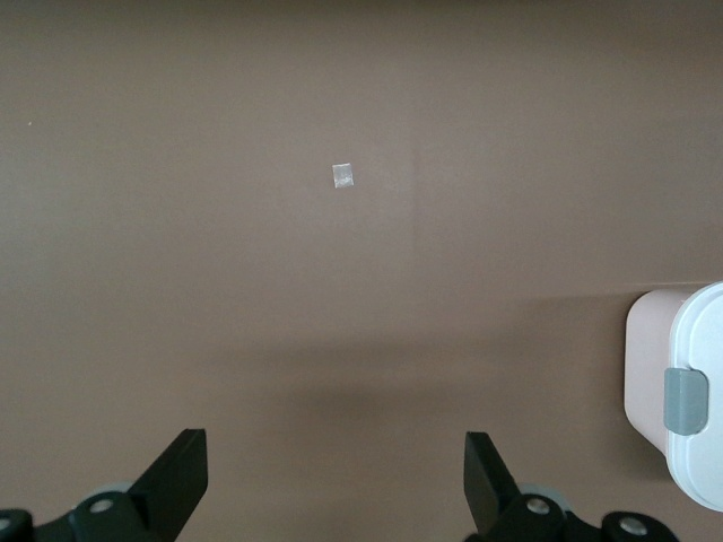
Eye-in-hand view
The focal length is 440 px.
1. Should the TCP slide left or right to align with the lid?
right
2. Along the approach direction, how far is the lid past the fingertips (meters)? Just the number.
0.243
